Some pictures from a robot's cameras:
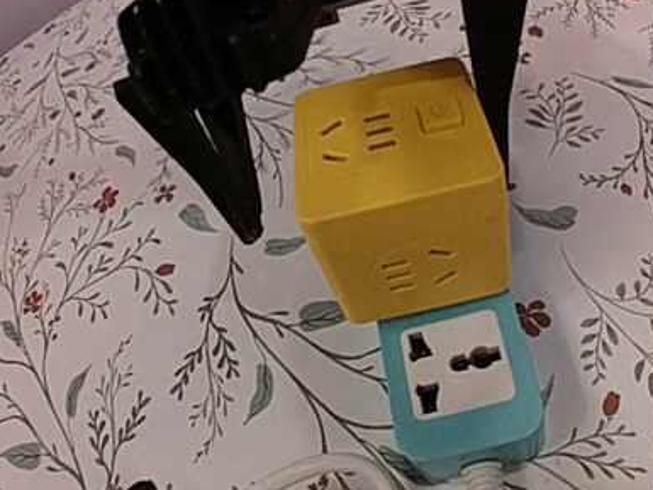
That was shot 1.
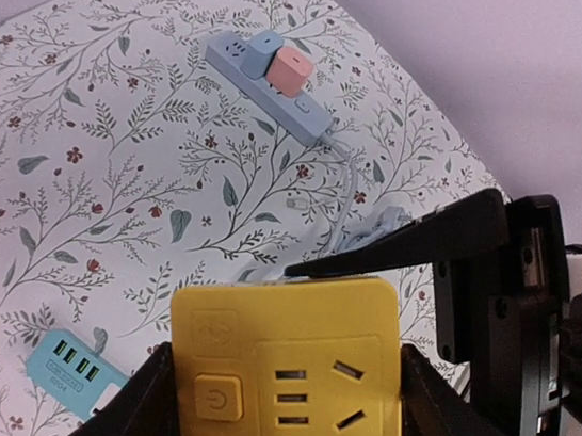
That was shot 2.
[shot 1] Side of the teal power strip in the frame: right.
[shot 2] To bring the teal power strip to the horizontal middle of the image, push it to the right.
